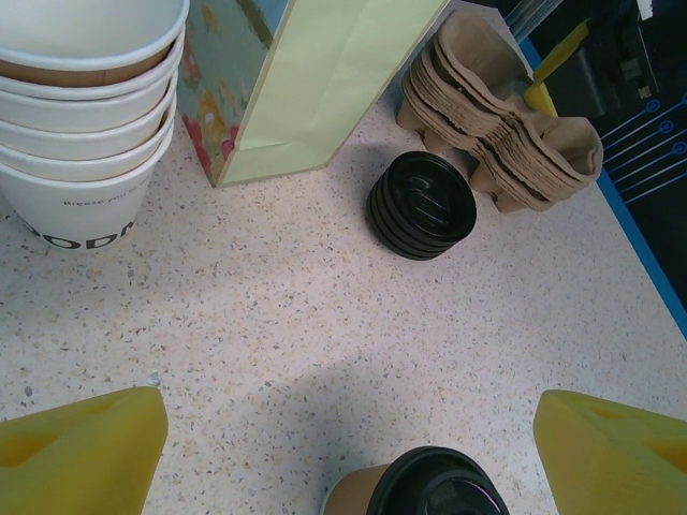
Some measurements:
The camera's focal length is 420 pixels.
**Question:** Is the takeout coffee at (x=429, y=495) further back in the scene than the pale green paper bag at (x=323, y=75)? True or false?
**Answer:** false

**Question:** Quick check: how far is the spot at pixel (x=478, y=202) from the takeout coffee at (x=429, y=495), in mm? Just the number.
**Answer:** 346

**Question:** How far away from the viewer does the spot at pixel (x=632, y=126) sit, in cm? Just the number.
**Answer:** 63.2

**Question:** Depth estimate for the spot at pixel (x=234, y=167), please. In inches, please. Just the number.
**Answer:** 12.2

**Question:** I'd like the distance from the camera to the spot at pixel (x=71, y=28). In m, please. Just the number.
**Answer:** 0.180

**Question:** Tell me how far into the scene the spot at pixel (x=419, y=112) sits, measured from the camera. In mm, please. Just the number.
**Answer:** 412

